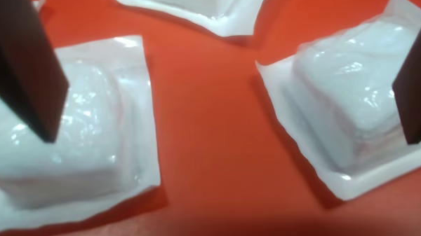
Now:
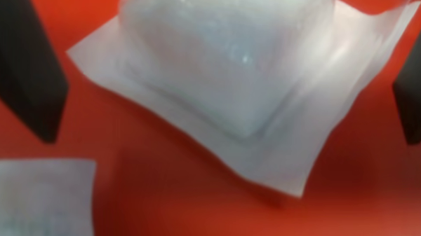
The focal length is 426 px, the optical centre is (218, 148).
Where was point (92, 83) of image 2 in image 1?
[122, 6]
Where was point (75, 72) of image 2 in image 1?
[110, 1]
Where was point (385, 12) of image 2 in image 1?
out of view
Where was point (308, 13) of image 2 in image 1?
out of view
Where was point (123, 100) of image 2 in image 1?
[144, 11]
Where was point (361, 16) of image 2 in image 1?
out of view
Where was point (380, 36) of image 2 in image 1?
out of view
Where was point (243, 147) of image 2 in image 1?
[218, 22]
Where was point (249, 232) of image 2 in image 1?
[229, 60]
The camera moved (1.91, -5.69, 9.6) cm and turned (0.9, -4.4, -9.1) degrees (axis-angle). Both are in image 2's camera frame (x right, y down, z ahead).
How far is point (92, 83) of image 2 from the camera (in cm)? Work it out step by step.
Same point in image 1: (122, 6)
Lens distortion: small
With the camera's turn undone = (122, 6) rotated by (-0.9, 4.4, 9.1) degrees = (179, 4)
Shift in x = 179 − 92 = 87 px
Pixels from centre = 179 − 218 = -39 px
Depth = (focal length × move right − pixels from centre × move ahead) / shift = (426 × 1.91 − (-39) × 9.6) / 87 = (813.66 − (-374.4)) / 87 = 1188.06 / 87 = 13.7 cm
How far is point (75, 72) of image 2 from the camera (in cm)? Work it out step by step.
Same point in image 1: (110, 1)
Lens distortion: small
With the camera's turn undone = (110, 1) rotated by (-0.9, 4.4, 9.1) degrees = (168, -2)
Shift in x = 168 − 75 = 93 px
Pixels from centre = 168 − 218 = -50 px
Depth = (focal length × move right − pixels from centre × move ahead) / shift = (426 × 1.91 − (-50) × 9.6) / 93 = (813.66 − (-480)) / 93 = 1293.66 / 93 = 13.9 cm
